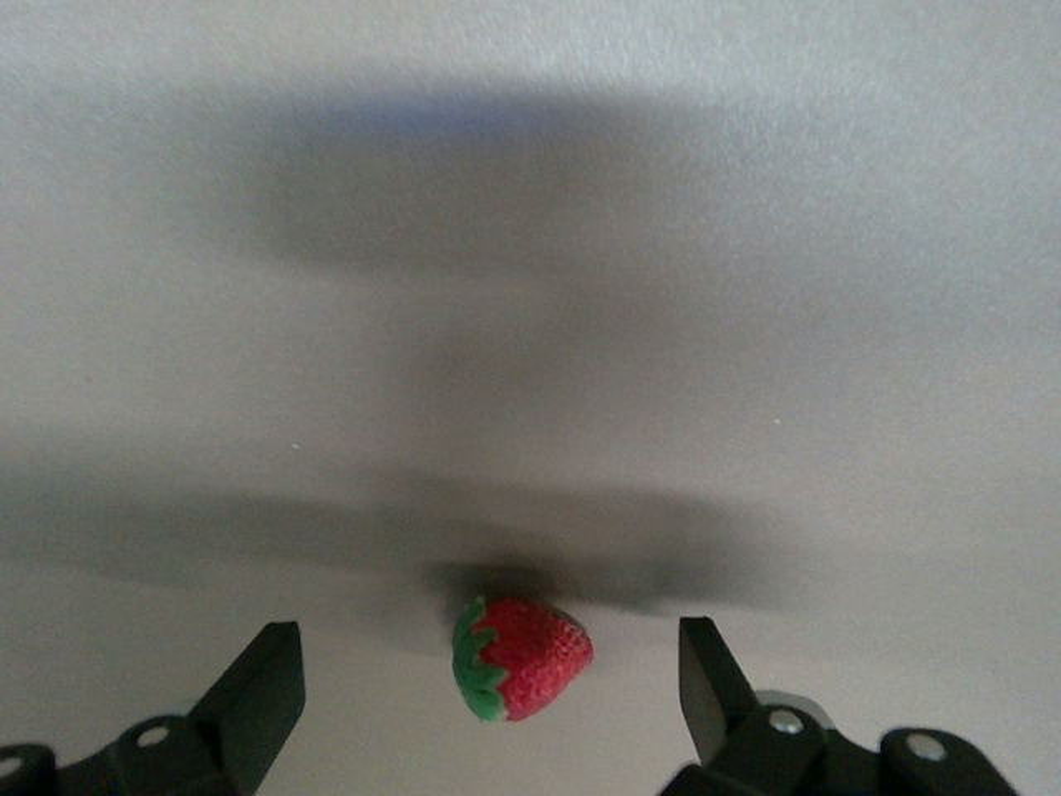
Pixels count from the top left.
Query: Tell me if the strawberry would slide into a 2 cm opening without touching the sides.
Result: no
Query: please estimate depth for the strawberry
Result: 15.7 cm
